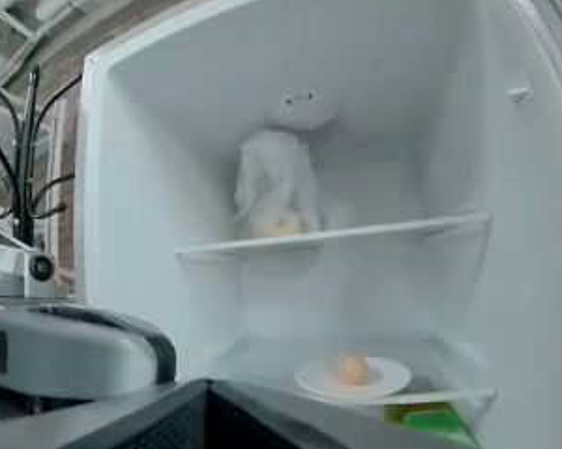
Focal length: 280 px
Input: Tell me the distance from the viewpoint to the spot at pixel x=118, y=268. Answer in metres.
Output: 0.278m
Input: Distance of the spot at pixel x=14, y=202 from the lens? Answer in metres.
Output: 0.505m
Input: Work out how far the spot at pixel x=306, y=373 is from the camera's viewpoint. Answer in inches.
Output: 14.6in
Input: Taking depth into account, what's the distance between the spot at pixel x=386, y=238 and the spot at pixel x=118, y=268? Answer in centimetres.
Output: 50.3cm
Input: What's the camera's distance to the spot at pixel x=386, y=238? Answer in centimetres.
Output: 58.5cm
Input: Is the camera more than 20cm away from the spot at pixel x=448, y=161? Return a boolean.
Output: true
